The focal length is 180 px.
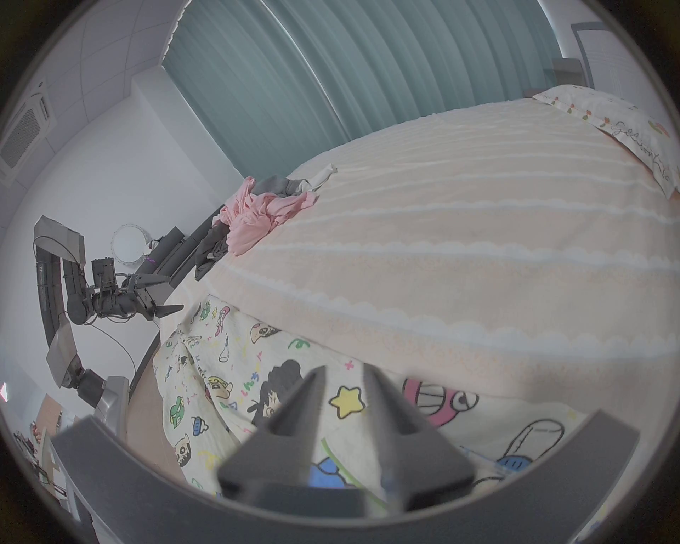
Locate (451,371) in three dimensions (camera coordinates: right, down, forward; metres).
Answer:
(0.069, 0.061, 0.094)

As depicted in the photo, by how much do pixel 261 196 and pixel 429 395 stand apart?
507 millimetres

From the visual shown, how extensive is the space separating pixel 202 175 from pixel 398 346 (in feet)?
8.943

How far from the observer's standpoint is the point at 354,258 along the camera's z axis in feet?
0.698

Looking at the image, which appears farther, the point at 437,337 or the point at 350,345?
the point at 350,345

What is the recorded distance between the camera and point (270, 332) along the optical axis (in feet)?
0.582

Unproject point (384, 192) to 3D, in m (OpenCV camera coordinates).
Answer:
(0.076, -0.134, 0.290)

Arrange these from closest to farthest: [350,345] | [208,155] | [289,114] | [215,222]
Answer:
[350,345]
[215,222]
[289,114]
[208,155]

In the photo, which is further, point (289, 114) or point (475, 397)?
point (289, 114)

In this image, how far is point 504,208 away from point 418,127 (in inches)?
27.17

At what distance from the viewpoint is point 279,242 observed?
0.373 meters

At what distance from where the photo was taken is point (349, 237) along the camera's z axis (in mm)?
248

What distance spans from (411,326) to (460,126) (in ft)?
1.994

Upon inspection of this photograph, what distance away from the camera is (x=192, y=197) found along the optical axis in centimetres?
178.6

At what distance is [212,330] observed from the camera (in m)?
0.258

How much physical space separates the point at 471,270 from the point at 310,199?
409 mm

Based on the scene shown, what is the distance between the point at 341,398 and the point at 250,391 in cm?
9.3

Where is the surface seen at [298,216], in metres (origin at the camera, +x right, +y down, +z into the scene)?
(-0.100, -0.136, 0.426)

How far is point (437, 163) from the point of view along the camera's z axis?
27.9cm

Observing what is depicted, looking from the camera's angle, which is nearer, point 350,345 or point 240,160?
point 350,345

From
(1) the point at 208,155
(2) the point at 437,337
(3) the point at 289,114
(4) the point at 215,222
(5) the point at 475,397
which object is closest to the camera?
(5) the point at 475,397

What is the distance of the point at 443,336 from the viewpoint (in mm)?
111

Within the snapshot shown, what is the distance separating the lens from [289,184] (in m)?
0.531
